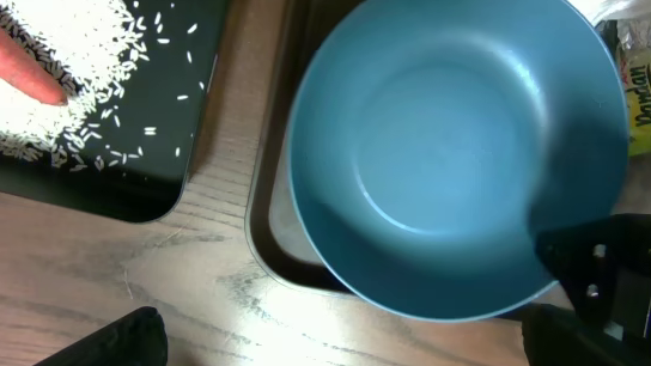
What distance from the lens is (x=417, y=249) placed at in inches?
10.74

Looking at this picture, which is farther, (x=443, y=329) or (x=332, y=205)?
(x=443, y=329)

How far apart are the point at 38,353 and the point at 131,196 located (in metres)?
0.14

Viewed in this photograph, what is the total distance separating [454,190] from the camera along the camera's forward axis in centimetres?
27.3

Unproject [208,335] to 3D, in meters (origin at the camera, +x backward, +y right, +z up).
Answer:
(-0.283, -0.084, -0.111)

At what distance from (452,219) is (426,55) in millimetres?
115

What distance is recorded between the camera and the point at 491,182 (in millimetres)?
273

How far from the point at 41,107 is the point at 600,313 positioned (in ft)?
1.08

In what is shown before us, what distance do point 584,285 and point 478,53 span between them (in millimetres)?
155

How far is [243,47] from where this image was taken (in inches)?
9.88

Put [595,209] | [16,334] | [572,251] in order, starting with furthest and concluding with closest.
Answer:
[16,334] > [595,209] > [572,251]

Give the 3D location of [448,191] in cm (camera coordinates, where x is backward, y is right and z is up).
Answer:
(-27.2, 8.7, -0.6)

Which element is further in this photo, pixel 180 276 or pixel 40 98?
pixel 180 276

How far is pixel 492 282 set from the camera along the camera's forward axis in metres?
0.25

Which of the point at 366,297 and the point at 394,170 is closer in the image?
the point at 366,297

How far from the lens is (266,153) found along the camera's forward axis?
0.26m

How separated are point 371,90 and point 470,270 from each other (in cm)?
13.9

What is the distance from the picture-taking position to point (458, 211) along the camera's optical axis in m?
0.28

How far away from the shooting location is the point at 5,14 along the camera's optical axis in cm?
23.5

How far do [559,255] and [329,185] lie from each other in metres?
0.14

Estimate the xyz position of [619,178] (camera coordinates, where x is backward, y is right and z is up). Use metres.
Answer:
(-0.217, 0.171, 0.003)

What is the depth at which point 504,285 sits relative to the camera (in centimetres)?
24.1

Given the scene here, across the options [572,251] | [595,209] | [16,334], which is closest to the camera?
[572,251]
